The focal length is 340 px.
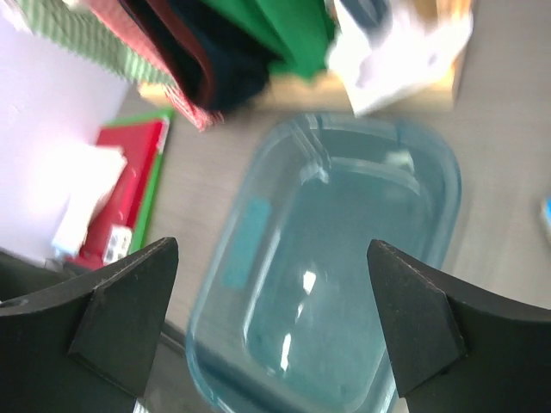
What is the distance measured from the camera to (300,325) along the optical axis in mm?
441

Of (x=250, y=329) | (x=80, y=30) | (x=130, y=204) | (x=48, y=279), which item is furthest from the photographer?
(x=130, y=204)

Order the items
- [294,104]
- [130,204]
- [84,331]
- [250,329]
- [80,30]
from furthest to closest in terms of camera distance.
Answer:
[130,204]
[294,104]
[250,329]
[80,30]
[84,331]

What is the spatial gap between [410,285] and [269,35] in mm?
381

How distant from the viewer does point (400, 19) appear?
0.417 meters

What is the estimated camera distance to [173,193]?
0.624 metres

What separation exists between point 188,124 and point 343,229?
38.3 cm

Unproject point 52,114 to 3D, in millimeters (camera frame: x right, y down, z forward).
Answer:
(-476, -193, 706)

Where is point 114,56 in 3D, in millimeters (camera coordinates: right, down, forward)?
(-214, -198, 442)

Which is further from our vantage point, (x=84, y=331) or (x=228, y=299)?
(x=228, y=299)

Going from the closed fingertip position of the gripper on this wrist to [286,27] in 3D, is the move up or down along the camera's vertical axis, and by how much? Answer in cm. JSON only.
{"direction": "up", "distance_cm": 22.1}

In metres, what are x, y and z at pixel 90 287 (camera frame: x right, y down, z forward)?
(-0.048, 0.021, 0.086)

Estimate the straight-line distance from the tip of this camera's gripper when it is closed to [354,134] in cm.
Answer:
29.5

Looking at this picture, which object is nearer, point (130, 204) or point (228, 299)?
point (228, 299)

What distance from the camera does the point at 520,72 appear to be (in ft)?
1.300

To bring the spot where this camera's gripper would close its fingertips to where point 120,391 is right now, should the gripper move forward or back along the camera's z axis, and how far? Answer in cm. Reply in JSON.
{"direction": "back", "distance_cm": 5.3}

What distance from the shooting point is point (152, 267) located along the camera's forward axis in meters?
0.119

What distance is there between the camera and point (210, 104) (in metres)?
0.396

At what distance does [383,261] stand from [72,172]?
2.698ft

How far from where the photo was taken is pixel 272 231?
0.490 meters

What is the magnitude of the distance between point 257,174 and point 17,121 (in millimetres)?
550

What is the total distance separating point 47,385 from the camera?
2.70 inches

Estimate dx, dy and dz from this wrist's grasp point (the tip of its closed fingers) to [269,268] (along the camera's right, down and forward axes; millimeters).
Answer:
(-8, 71, 335)

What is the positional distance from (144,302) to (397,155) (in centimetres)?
35.3

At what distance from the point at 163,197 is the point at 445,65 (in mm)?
501

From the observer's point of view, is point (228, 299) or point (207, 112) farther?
point (228, 299)

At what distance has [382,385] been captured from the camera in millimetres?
377
